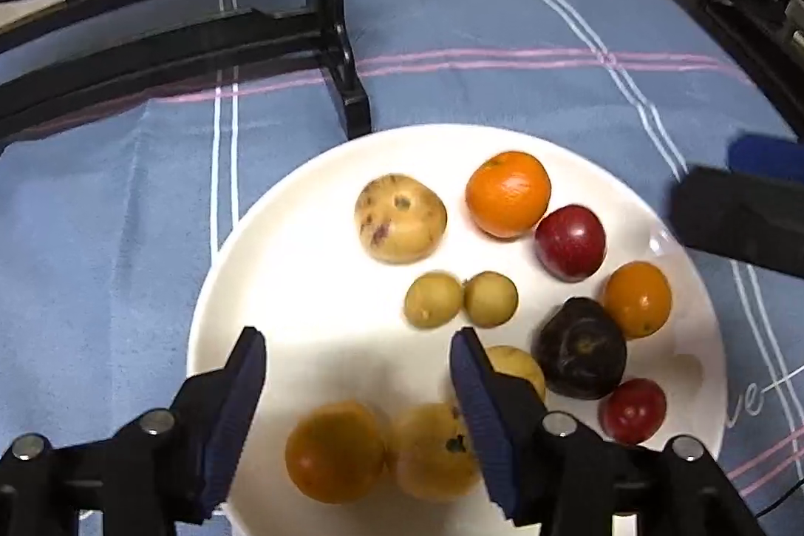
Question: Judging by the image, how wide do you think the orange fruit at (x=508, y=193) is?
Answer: 4 cm or so.

